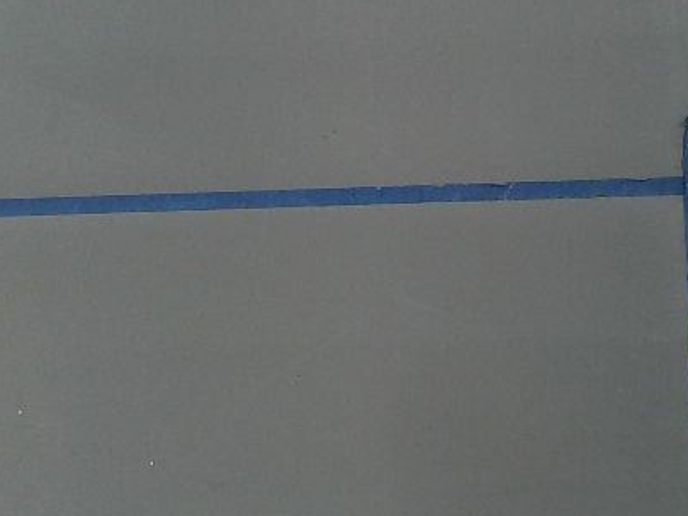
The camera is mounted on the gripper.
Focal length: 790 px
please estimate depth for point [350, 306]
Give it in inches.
16.9in.
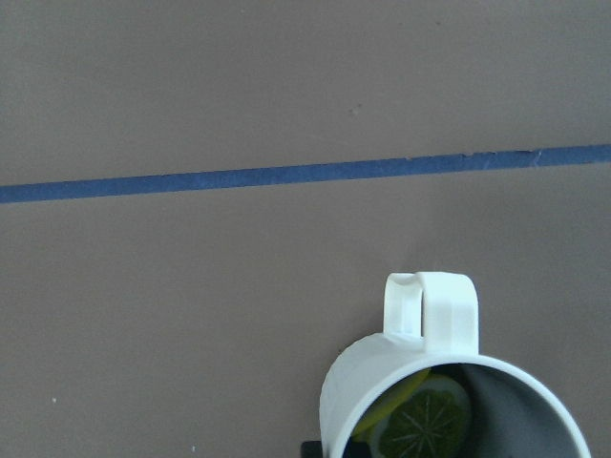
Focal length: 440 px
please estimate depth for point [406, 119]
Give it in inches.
9.8in.
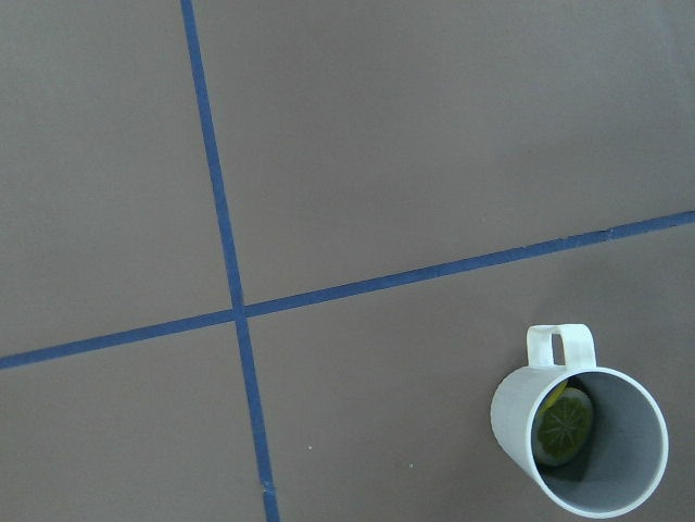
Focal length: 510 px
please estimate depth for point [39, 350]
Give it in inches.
16.2in.
